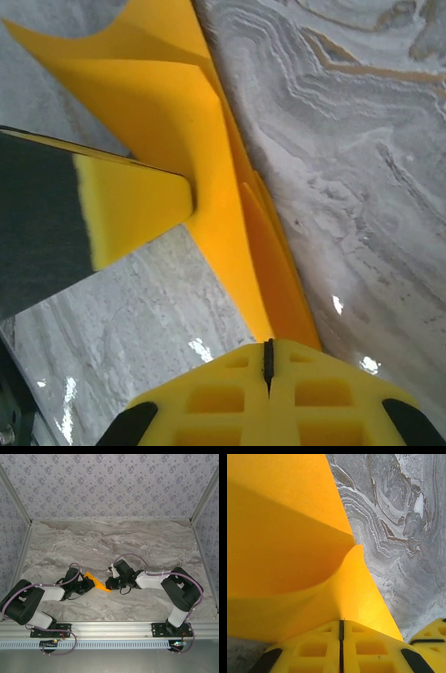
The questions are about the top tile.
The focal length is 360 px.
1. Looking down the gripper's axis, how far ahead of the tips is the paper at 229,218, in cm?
4
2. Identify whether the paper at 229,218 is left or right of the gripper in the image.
left
